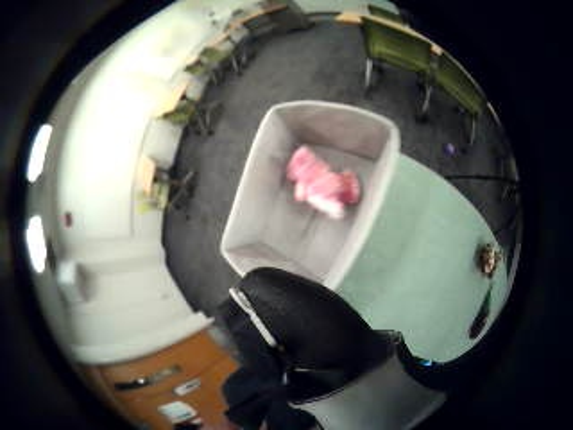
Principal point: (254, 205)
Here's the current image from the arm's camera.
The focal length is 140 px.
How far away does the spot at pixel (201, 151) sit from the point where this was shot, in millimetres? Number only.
1741
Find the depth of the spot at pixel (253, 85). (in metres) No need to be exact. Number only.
1.39
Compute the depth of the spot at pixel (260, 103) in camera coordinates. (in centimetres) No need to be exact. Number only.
132
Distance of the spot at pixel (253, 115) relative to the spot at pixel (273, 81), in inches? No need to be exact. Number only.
21
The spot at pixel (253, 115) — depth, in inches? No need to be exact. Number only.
53
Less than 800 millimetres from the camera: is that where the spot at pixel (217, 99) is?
No.
